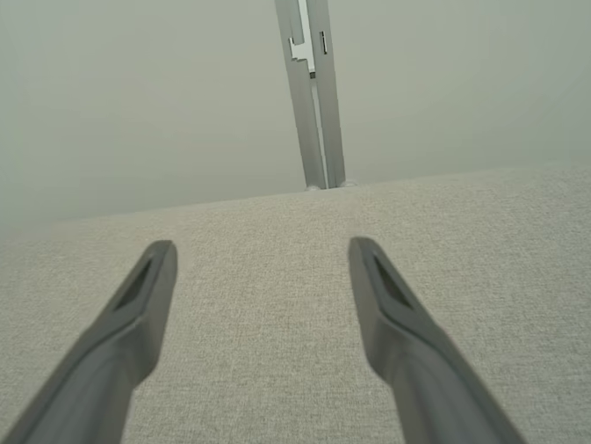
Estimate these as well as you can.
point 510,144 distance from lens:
75 centimeters
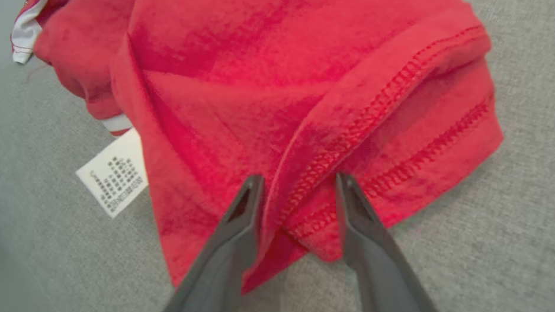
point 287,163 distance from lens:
10 centimeters
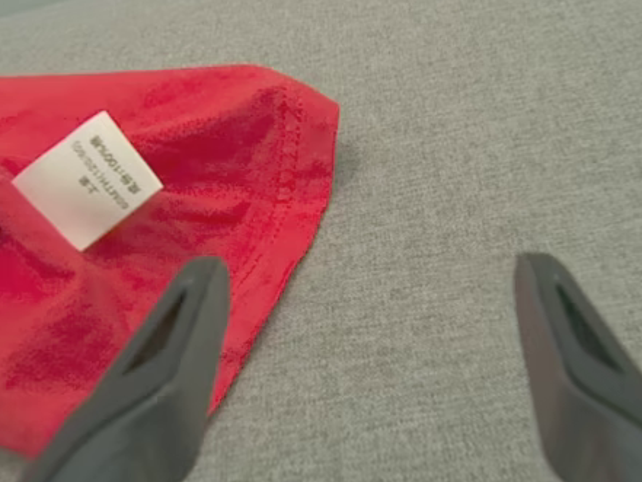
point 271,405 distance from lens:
18 centimeters
